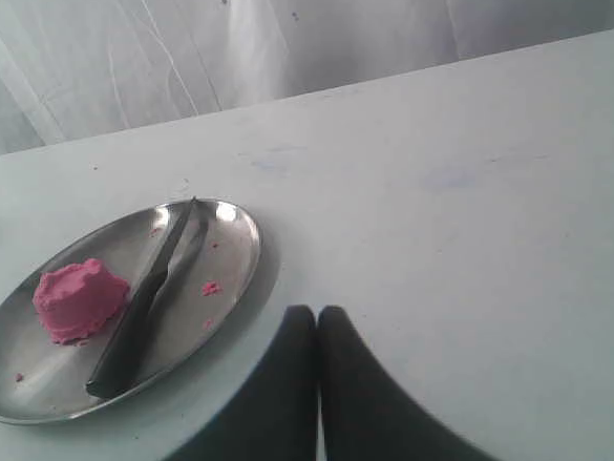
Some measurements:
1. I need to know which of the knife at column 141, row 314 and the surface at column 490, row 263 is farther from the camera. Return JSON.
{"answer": "knife at column 141, row 314"}
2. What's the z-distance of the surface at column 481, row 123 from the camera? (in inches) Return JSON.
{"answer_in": 22.5}
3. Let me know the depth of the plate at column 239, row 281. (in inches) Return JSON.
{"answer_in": 17.9}
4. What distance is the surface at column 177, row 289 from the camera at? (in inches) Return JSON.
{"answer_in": 18.7}
